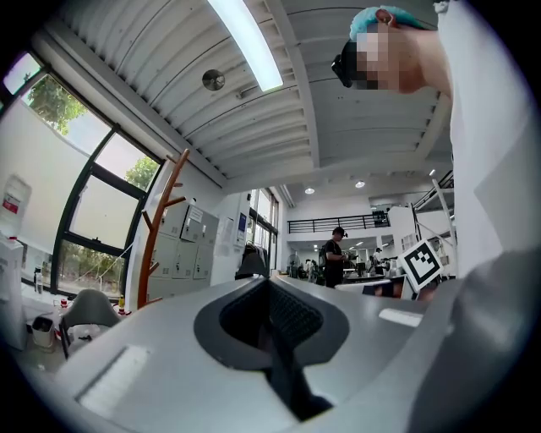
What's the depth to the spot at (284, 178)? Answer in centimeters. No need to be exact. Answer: 221 cm
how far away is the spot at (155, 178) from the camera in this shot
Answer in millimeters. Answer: 1535 mm
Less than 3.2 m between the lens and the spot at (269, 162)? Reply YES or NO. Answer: YES
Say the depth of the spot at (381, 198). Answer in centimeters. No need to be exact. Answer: 616 cm
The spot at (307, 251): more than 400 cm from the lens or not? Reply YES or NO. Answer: YES
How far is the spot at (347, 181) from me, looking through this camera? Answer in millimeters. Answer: 6046 mm
